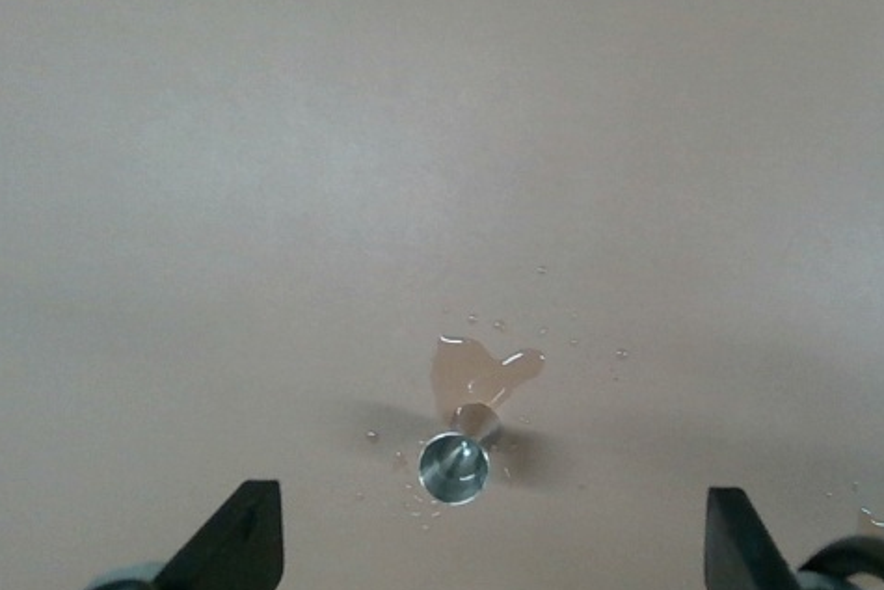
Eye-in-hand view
The brown spill at (466, 375) sits on which side of the fingers, left or right?
=> left
Along the gripper's pointing direction, how far is the fingertip plane from the brown spill at (466, 375), in mm? No need to be exact.
=> 428
